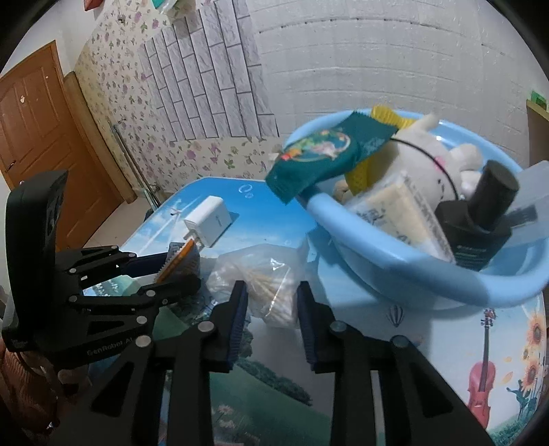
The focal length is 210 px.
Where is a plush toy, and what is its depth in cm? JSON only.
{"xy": [445, 174], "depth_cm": 9.0}
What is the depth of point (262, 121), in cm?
68.9
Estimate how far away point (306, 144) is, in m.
0.114
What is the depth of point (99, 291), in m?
0.210
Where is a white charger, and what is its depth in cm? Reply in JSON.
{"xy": [210, 219], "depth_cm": 21.7}
